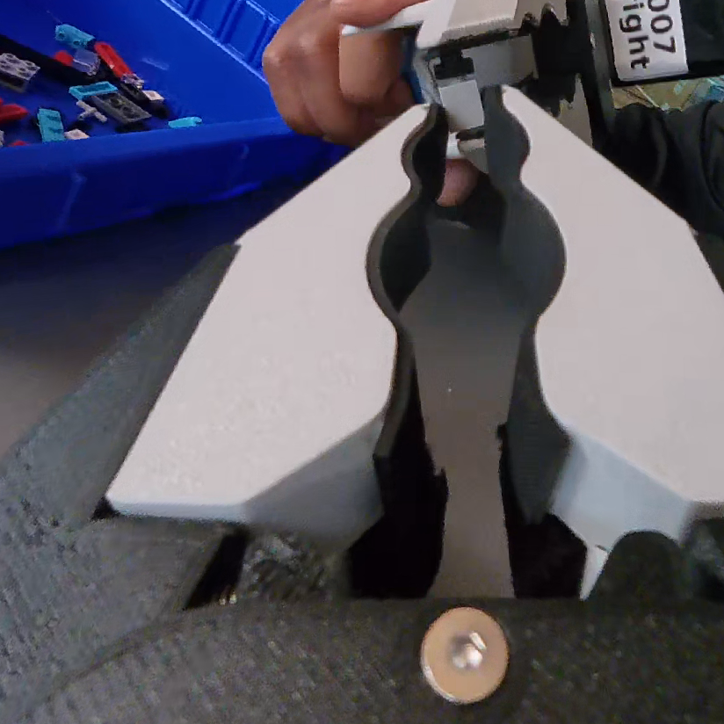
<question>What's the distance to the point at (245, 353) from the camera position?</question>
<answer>84 millimetres from the camera.</answer>
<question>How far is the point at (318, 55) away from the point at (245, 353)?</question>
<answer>About 178 millimetres, straight-line.</answer>
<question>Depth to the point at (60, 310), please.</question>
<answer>It's 254 millimetres away.</answer>
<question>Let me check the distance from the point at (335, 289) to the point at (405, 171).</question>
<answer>Somewhere around 27 millimetres.</answer>
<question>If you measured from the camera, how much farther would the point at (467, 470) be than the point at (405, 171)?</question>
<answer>It's 179 millimetres deeper.</answer>
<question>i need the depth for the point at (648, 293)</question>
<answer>It's 83 millimetres away.</answer>
